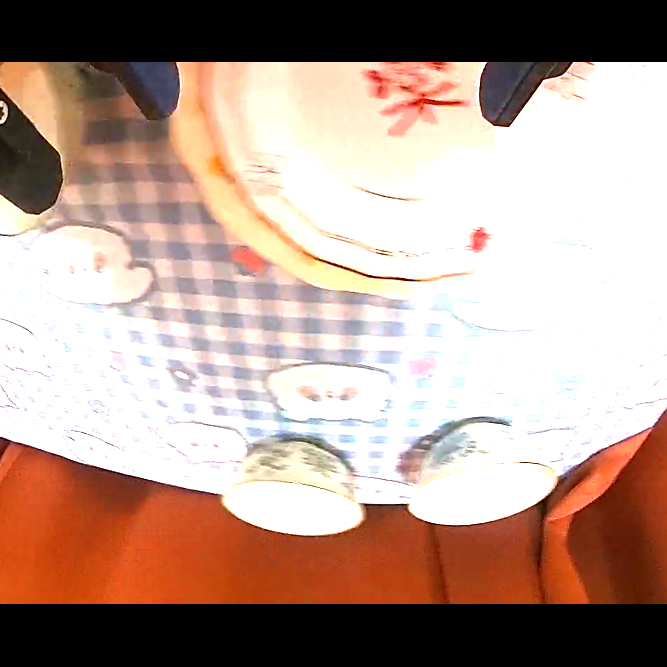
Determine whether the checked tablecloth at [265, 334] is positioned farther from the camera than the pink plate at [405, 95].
yes
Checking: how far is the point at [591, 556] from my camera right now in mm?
The camera is 421 mm from the point at [591, 556].
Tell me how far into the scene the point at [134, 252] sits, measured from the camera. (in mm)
Its depth is about 272 mm.
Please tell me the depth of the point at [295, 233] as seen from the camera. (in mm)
I'd estimate 197 mm.
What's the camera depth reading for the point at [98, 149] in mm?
It's 221 mm away.
